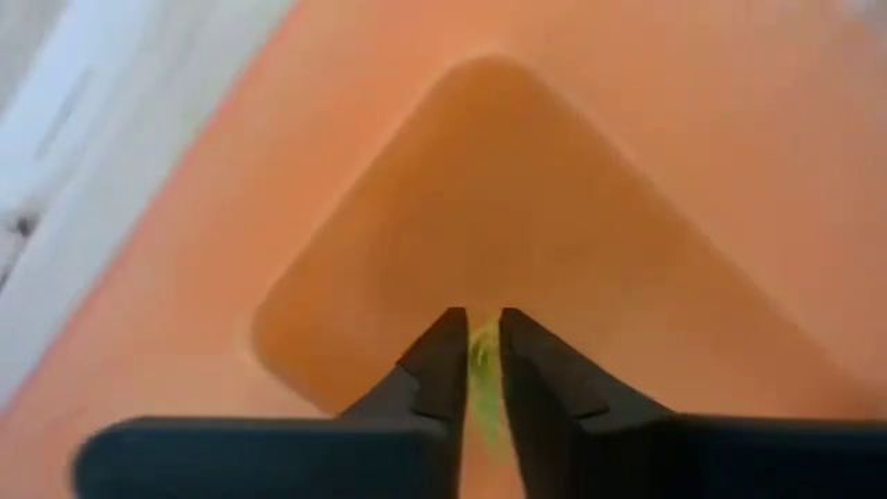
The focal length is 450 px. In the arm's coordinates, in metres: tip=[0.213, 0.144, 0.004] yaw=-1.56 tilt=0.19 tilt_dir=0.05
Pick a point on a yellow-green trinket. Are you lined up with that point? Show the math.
Yellow-green trinket: pixel (484, 373)
Going straight down, the gripper lands at: (484, 316)
Offset right in the picture ≈ 0.001 m
Offset up in the picture ≈ -0.017 m
Picture right, in the arm's axes = (cos(yaw), sin(yaw)) = (cos(-1.56), sin(-1.56)) = (0.011, -1.000)
Picture up, in the arm's axes = (-sin(yaw), cos(yaw)) = (1.000, 0.011)
Move = offset right × picture right + offset up × picture up = 0.001 × (0.011, -1.000) + (-0.017) × (1.000, 0.011) = (-0.017, -0.001) m
Goal = tip + move = (0.213, 0.144) + (-0.017, -0.001) = (0.196, 0.143) m
Length of the move = √((-0.017)² + (-0.001)²) = 0.017 m
Lined up (within 0.02 m)? 0.017 < 0.02, so yes
